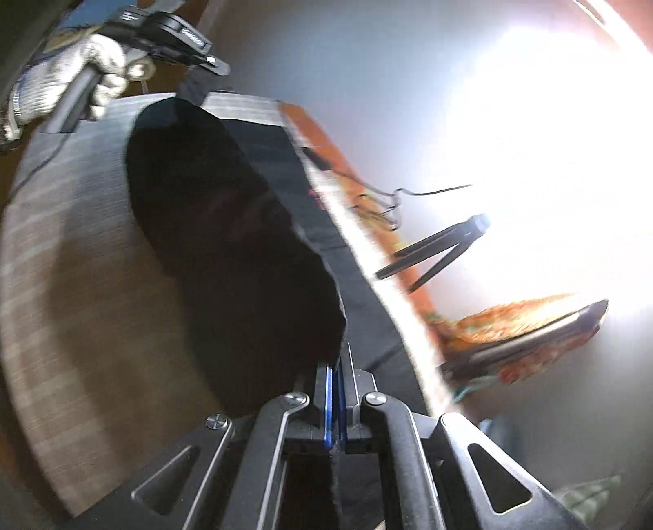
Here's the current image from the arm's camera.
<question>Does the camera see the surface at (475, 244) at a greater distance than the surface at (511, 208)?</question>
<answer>yes</answer>
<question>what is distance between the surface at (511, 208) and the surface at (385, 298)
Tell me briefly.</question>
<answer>They're about 24.8 centimetres apart.</answer>
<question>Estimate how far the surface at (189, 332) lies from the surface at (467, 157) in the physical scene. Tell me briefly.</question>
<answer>I'd say 44.2 centimetres.</answer>
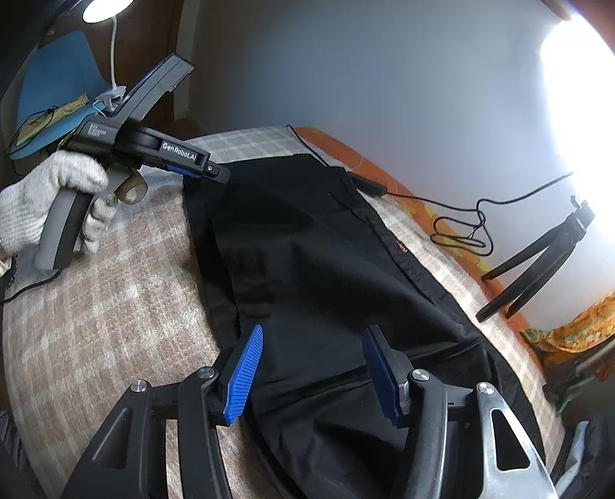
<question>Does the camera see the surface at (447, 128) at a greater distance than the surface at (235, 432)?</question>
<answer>yes</answer>
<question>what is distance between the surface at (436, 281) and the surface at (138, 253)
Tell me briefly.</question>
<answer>They're about 30.9 centimetres apart.</answer>
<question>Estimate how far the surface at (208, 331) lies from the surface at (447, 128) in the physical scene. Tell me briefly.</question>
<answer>I'd say 40.6 centimetres.</answer>
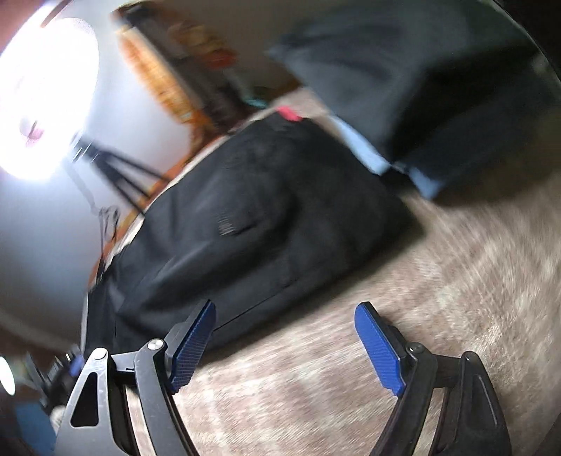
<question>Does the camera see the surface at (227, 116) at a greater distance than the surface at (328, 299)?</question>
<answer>yes</answer>
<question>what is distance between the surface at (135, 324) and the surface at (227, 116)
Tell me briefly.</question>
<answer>They're about 29.9 centimetres apart.</answer>
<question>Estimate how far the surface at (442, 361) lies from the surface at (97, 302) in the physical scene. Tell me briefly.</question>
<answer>I'd say 50.4 centimetres.</answer>
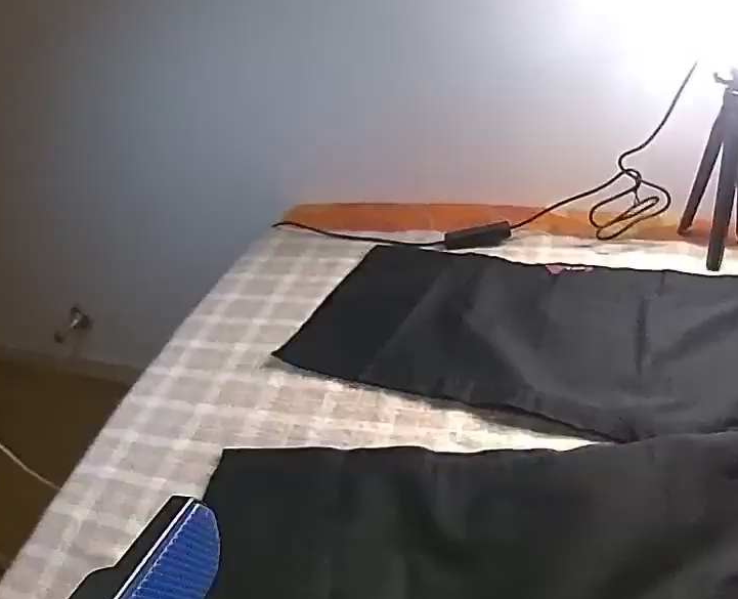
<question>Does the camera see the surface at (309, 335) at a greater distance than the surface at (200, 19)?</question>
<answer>no</answer>
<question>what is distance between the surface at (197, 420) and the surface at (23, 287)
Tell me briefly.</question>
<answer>They're about 78.2 centimetres apart.</answer>
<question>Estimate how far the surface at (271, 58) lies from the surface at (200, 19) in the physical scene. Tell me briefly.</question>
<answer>I'd say 10.8 centimetres.</answer>
